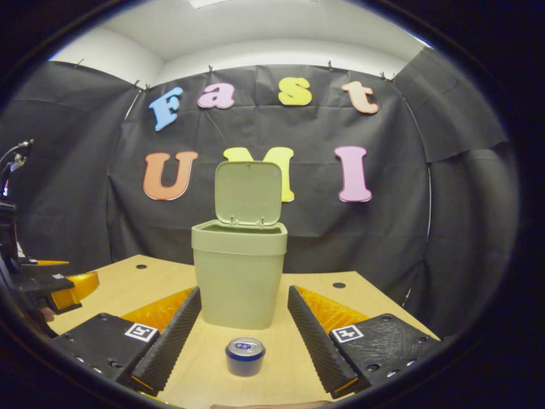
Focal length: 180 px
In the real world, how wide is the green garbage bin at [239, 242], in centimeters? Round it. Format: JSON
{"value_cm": 19}
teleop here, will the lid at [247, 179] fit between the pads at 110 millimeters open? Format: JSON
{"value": false}
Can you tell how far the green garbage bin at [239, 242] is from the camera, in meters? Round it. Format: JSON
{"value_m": 0.35}
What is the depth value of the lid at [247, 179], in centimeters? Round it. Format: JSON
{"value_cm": 52}
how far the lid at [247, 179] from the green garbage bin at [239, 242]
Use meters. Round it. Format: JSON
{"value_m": 0.24}
